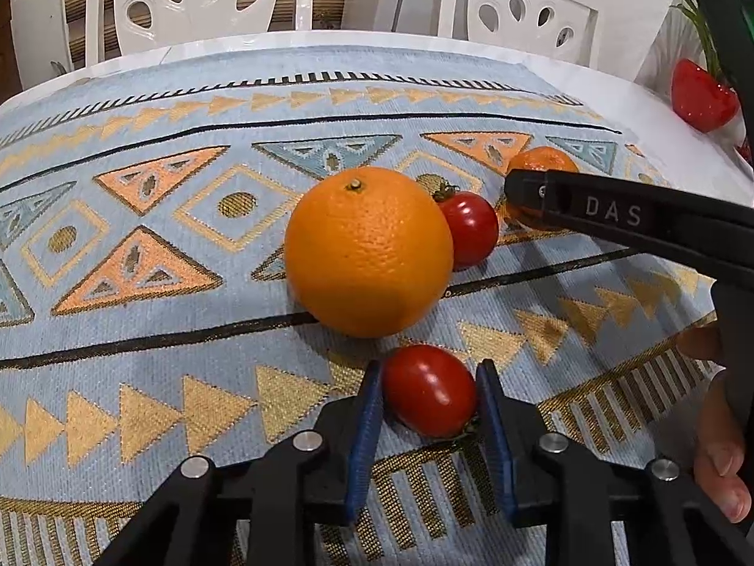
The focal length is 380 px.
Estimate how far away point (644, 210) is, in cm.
9.4
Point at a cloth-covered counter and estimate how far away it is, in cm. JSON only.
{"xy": [123, 377], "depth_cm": 10.1}
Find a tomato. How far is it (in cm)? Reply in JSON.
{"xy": [430, 390], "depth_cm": 11.0}
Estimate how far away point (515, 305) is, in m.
0.165
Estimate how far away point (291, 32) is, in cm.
35.7
